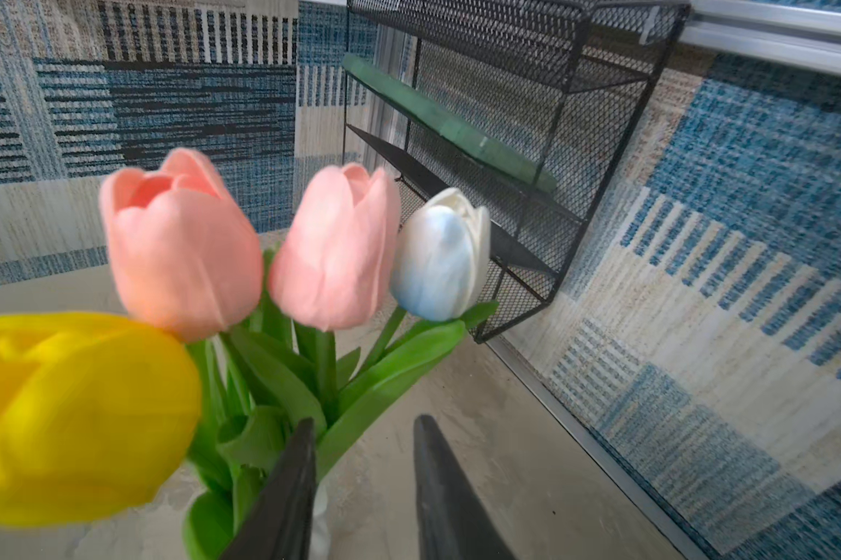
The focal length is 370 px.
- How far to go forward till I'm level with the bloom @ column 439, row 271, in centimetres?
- Counting only the direction the gripper points, the bloom @ column 439, row 271 is ahead of the jaw tips by 4.1 centimetres.
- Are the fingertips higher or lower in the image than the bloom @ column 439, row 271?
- The fingertips are lower in the image.
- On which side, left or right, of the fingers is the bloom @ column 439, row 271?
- The bloom @ column 439, row 271 is positioned to the gripper's right.
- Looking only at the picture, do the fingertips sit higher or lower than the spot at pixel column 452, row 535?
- The fingertips are higher in the picture.
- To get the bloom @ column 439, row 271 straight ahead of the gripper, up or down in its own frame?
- In the gripper's frame, the vertical direction toward the bloom @ column 439, row 271 is up.
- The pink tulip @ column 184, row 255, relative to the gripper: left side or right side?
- To reach the pink tulip @ column 184, row 255, the hand has to go left.
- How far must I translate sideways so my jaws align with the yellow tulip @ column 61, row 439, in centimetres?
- Measured sideways from the fingers, the position of the yellow tulip @ column 61, row 439 is 4.5 centimetres to the left.
